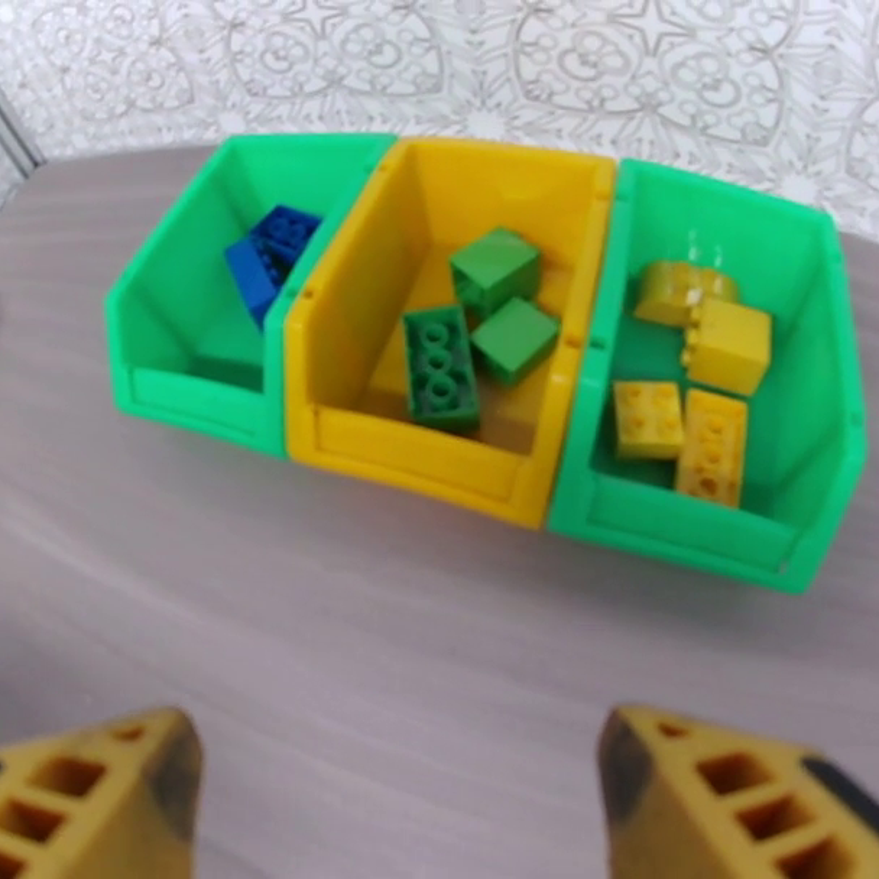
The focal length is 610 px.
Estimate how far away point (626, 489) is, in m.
0.223
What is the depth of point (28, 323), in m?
0.426
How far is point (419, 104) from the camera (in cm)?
41.6
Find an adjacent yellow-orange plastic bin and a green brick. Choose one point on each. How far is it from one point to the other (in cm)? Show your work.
Adjacent yellow-orange plastic bin: at (440, 194), depth ~ 32.3 cm
Green brick: at (516, 337), depth ~ 29.8 cm
Difference across the image ~ 9.5 cm
Depth difference = 32.3 - 29.8 = 2.5 cm
Total distance = sqrt(difference across the image**2 + depth difference**2) = sqrt(9.5**2 + 2.5**2) = 9.8 cm
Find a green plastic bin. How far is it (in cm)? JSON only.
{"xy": [778, 245], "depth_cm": 25.3}
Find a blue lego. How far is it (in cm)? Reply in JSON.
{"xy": [256, 269], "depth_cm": 33.9}
